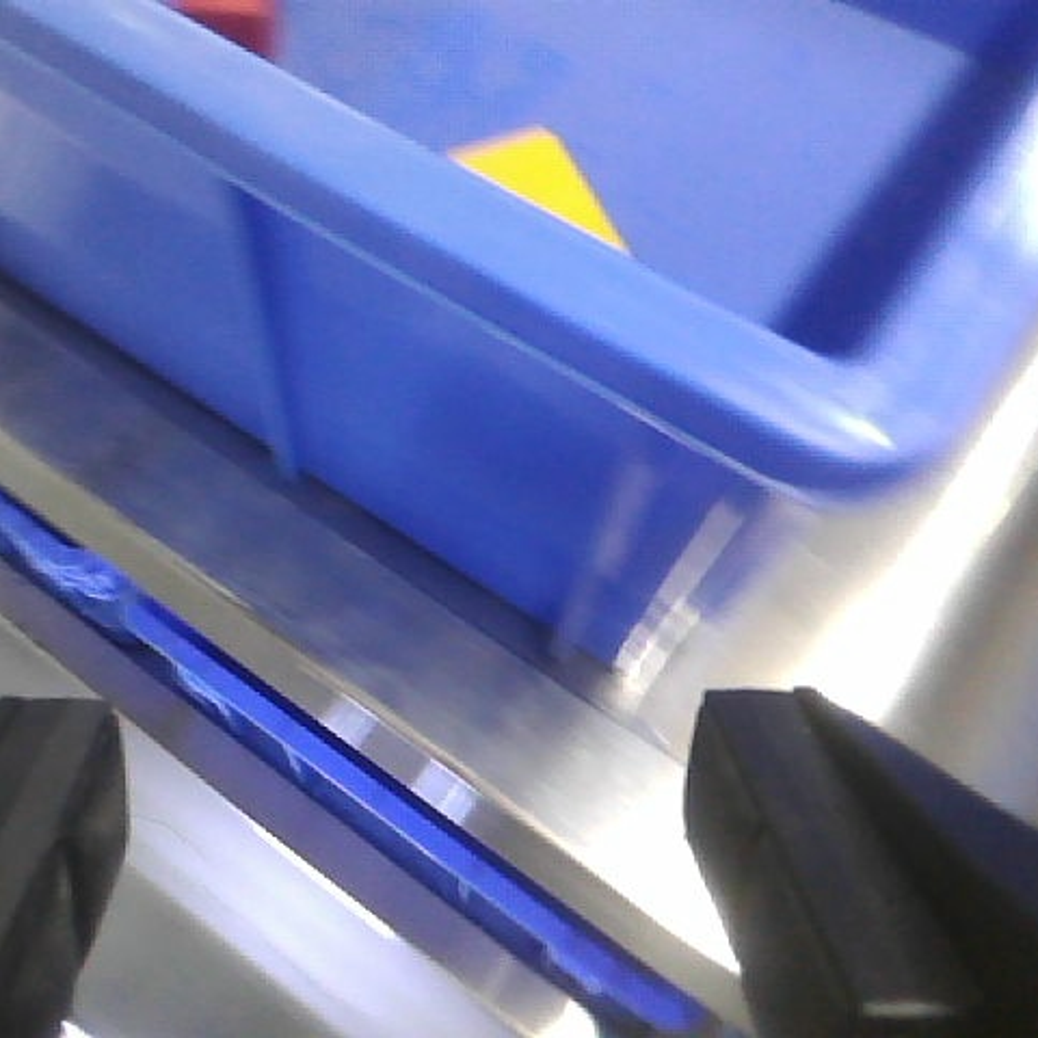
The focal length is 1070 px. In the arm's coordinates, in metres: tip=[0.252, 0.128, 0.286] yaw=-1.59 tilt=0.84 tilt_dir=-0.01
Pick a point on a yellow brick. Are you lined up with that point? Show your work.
Yellow brick: pixel (537, 180)
Where the gripper would land if lowered vertically: (415, 915)
Offset right in the picture ≈ 0.038 m
Offset up in the picture ≈ 0.229 m
Picture right, in the arm's axes = (cos(yaw), sin(yaw)) = (cos(-1.59), sin(-1.59)) = (-0.019, -1.000)
Picture up, in the arm's axes = (-sin(yaw), cos(yaw)) = (1.000, -0.019)
Move = offset right * picture right + offset up * picture up = 0.038 * (-0.019, -1.000) + 0.229 * (1.000, -0.019) = (0.228, -0.042) m
Goal = tip + move = (0.252, 0.128) + (0.228, -0.042) = (0.480, 0.086) m
Length of the move = sqrt(0.228^2 + (-0.042)^2) = 0.232 m
Lined up (within 0.02 m)? 0.232 >= 0.02, so no
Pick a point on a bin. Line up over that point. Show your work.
Bin: pixel (435, 238)
Where the gripper would land if lowered vertically: (415, 915)
Offset right in the picture ≈ 0.001 m
Offset up in the picture ≈ 0.090 m
Picture right, in the arm's axes = (cos(yaw), sin(yaw)) = (cos(-1.59), sin(-1.59)) = (-0.019, -1.000)
Picture up, in the arm's axes = (-sin(yaw), cos(yaw)) = (1.000, -0.019)
Move = offset right * picture right + offset up * picture up = 0.001 * (-0.019, -1.000) + 0.090 * (1.000, -0.019) = (0.090, -0.003) m
Goal = tip + move = (0.252, 0.128) + (0.090, -0.003) = (0.342, 0.125) m
Length of the move = sqrt(0.090^2 + (-0.003)^2) = 0.090 m
Lined up before the move (within 0.02 m)? 0.090 >= 0.02, so no
